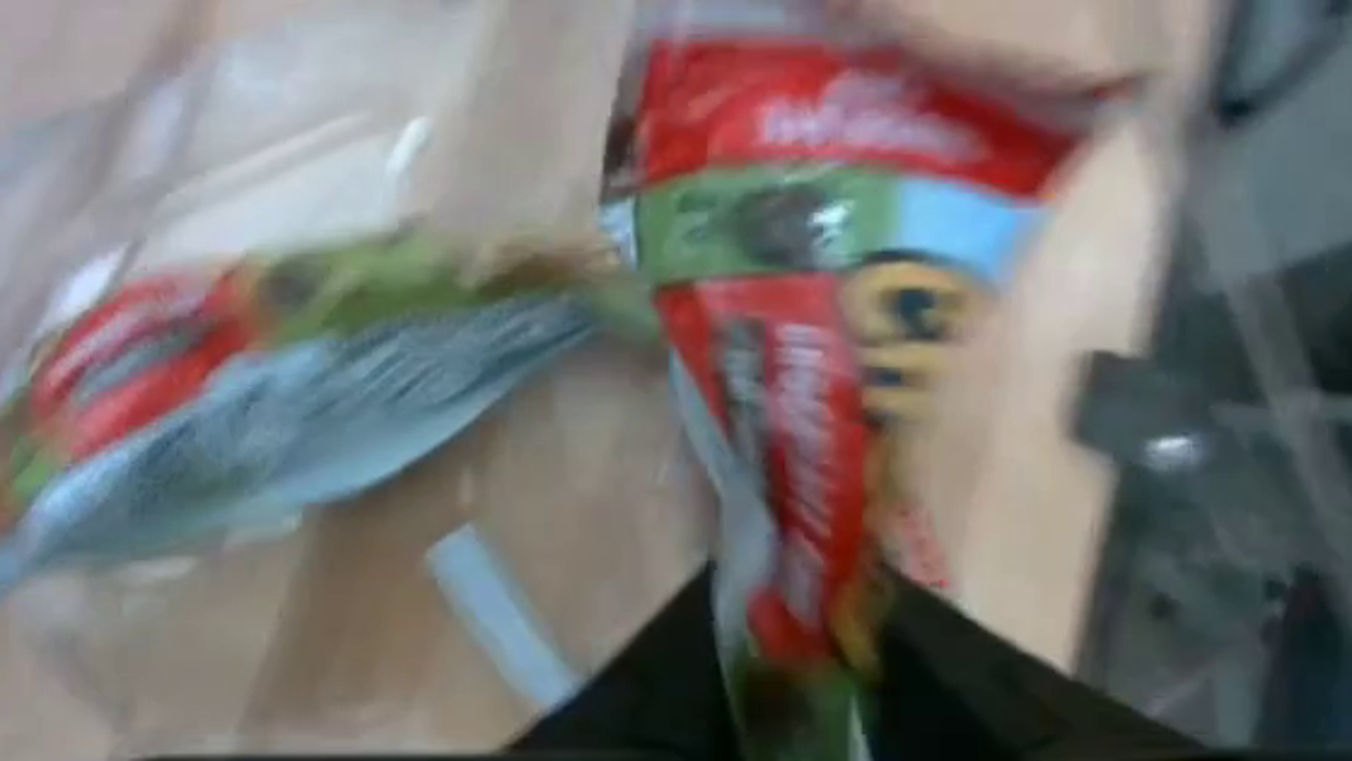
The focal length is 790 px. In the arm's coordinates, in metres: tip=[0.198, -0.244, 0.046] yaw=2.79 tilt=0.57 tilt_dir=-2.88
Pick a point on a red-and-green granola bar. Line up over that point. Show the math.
Red-and-green granola bar: at (807, 460)
Spot straight below the gripper: (642, 530)
Gap right in the image ≈ -0.017 m (measured in the arm's xy plane; from this camera angle, the point appears right of the landing spot)
Gap up in the image ≈ 0.018 m
Image right, in the arm's axes = (cos(yaw), sin(yaw)) = (cos(2.79), sin(2.79)) = (-0.939, 0.344)
Image up, in the arm's axes = (-sin(yaw), cos(yaw)) = (-0.344, -0.939)
Move = gap right × image right + gap up × image up = -0.017 × (-0.939, 0.344) + 0.018 × (-0.344, -0.939) = (0.010, -0.023) m
Target = tip + move = (0.198, -0.244) + (0.010, -0.023) = (0.208, -0.267) m
Distance to move = √(0.010² + (-0.023)²) = 0.025 m
Already lined up (within 0.02 m)? 0.025 ≥ 0.02, so no
